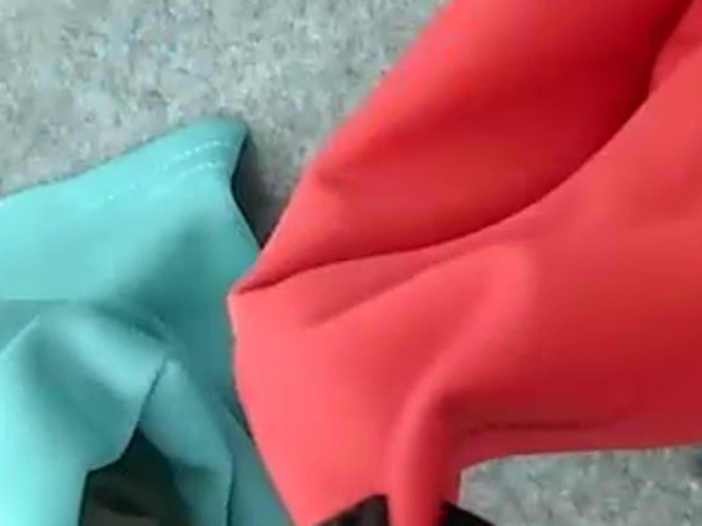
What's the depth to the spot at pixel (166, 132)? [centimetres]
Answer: 25.9 cm
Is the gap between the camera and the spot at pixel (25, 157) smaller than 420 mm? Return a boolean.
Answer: True
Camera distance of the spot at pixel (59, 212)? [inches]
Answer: 10.5 in
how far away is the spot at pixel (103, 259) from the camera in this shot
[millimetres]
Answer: 251 mm
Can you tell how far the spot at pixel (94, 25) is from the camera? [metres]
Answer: 0.270 m
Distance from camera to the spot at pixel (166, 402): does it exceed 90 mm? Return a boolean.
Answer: True
